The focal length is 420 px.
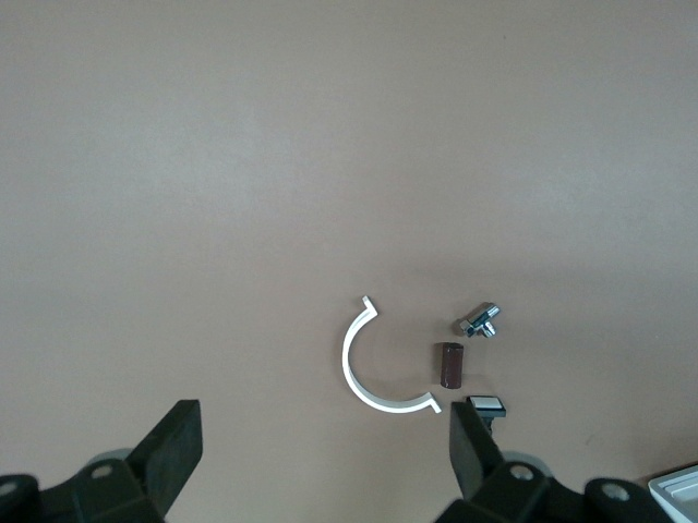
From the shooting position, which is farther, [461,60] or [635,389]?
[635,389]

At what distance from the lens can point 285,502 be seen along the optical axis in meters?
0.651

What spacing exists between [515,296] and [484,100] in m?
0.280

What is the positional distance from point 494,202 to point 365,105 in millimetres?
224

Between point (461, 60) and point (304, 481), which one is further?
point (304, 481)

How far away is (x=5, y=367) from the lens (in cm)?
61.9

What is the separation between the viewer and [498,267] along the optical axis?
60.7 centimetres

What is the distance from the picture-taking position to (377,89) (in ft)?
1.884

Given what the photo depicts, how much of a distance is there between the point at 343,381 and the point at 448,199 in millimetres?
306

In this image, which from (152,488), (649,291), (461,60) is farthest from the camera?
(649,291)

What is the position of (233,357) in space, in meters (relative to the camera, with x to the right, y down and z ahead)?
(-0.174, 0.135, 0.621)

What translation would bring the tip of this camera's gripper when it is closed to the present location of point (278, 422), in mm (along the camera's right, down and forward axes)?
(-101, 173, 470)

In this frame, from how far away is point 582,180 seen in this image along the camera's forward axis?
1.944 feet

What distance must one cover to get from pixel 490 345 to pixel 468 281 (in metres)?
0.103

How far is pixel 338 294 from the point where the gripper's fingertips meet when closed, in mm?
446

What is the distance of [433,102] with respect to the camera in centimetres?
57.7

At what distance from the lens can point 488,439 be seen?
0.122 meters

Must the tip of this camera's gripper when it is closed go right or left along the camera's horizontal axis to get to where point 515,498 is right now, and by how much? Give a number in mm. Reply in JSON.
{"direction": "right", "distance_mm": 48}

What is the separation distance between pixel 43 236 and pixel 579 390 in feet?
2.677

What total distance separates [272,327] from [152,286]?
0.182 meters

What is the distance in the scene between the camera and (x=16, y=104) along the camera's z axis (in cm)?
57.2

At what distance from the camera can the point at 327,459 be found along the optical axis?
0.642m

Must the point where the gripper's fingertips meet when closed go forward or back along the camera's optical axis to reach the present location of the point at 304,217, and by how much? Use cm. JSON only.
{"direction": "forward", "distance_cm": 43.1}

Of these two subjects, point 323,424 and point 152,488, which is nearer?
point 152,488

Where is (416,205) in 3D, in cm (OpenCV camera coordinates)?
(8.9, -8.6, 59.5)

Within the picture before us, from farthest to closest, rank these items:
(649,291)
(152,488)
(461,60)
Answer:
(649,291) → (461,60) → (152,488)

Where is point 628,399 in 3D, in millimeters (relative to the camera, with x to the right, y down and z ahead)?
(419, 202, 635)
